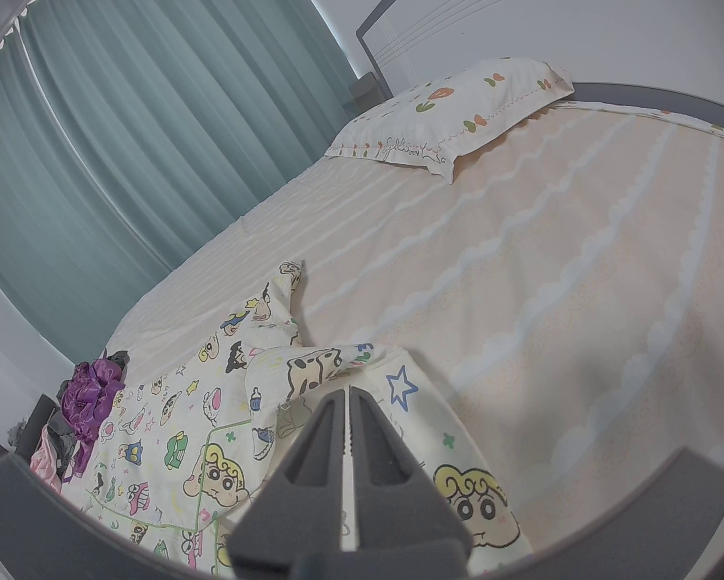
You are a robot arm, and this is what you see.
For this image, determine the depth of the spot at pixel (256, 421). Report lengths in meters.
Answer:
The camera is 0.149 meters from the spot at pixel (256, 421).
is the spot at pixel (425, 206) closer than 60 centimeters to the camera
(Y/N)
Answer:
Y
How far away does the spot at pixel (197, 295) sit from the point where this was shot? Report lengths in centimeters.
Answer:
Depth: 53.2 centimeters.
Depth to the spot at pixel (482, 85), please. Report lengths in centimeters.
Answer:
I'd say 31.3 centimeters.
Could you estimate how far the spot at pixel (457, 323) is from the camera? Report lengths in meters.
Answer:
Maybe 0.173 meters.
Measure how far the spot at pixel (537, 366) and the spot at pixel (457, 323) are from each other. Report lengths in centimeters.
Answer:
Somewhere around 6.3 centimeters.
